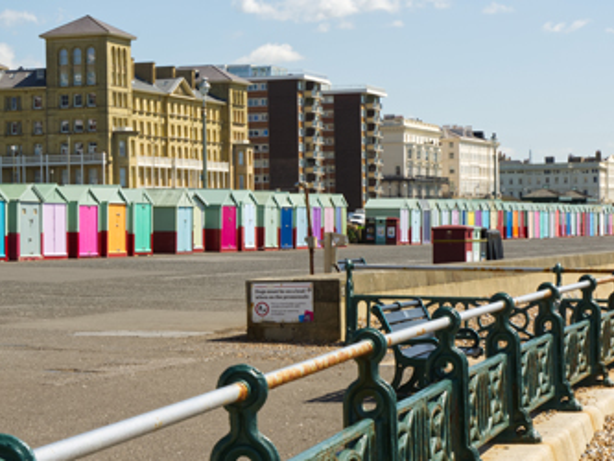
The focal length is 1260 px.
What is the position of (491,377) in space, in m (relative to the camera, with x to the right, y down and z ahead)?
(0.98, 0.78, 6.76)

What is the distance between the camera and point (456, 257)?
3131cm

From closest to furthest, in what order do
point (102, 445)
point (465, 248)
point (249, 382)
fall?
point (102, 445) < point (249, 382) < point (465, 248)

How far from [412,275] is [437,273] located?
122 cm

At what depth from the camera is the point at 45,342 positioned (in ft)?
46.2

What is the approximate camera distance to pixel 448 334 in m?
6.11

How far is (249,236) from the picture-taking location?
184 ft

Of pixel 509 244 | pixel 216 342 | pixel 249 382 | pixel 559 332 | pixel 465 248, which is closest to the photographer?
pixel 249 382

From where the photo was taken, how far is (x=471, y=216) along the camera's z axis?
80.4 metres

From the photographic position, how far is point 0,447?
286 cm

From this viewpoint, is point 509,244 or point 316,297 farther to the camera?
point 509,244

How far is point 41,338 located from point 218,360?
3.18 meters

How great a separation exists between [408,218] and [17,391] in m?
62.9

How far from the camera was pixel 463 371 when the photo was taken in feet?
19.9

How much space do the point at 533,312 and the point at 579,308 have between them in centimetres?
907

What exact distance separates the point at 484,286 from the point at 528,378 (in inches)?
470

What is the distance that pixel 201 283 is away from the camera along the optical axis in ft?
89.6

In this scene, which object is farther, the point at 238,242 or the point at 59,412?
the point at 238,242

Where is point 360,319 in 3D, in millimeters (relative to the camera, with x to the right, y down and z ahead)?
(655, 1099, 15559)

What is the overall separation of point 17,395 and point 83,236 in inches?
1413

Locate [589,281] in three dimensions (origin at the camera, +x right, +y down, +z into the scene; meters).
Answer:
(2.15, 0.39, 9.77)

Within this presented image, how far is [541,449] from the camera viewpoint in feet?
23.5

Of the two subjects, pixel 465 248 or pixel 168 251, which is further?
pixel 168 251
